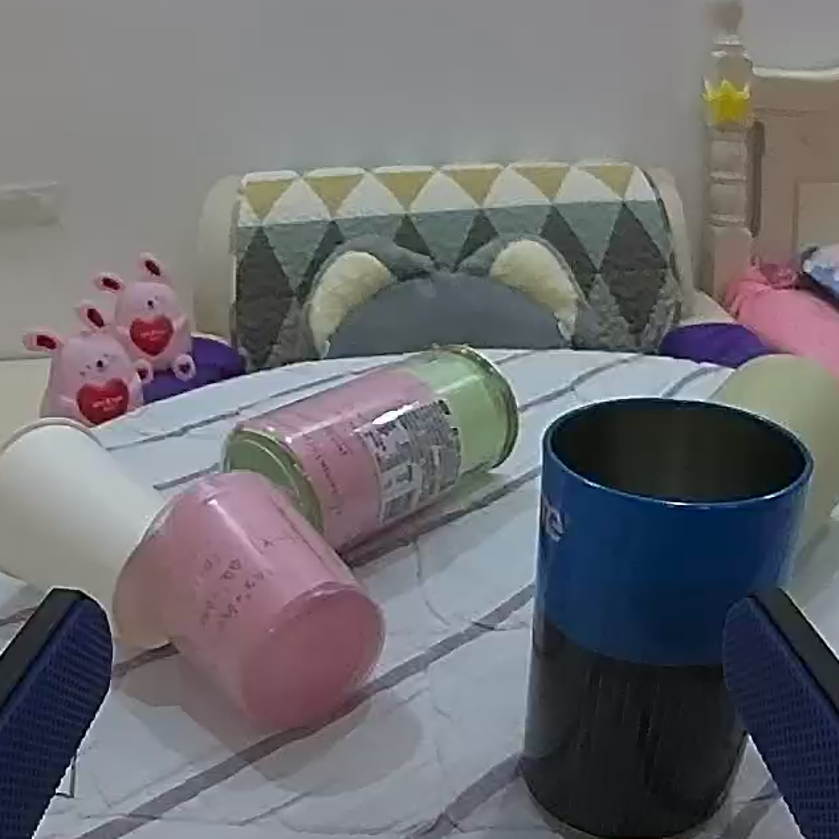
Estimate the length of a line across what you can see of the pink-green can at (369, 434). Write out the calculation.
Physical span ~ 6.6 cm
Edge pixels: (347, 381), (404, 519)
Span in the image = sqrt((404 - 347)**2 + (519 - 381)**2) = 149 px
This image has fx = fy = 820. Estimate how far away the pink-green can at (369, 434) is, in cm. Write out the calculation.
Distance = focal length * physical span / span in the image = 820 * 6.6 / 149 = 36.3 cm
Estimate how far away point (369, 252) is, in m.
1.128
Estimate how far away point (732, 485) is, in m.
0.208
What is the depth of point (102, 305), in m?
1.395
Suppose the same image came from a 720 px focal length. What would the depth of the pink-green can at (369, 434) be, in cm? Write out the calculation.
Distance = focal length * physical span / span in the image = 720 * 6.6 / 149 = 31.9 cm
